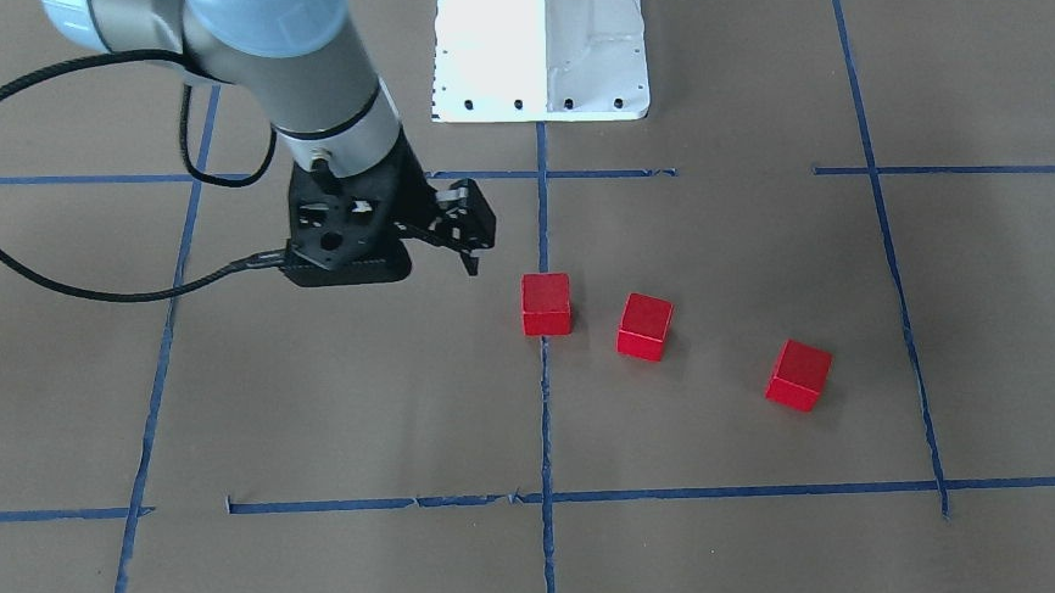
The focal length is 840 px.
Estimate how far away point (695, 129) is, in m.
1.030
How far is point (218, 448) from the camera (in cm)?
84.2
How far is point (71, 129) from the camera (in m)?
0.993
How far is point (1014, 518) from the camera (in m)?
0.847
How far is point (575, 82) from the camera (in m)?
1.031
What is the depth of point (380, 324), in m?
0.906
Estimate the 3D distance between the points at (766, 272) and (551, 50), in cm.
36.9
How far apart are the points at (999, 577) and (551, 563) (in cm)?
43.6
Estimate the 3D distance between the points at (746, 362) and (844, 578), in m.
0.247
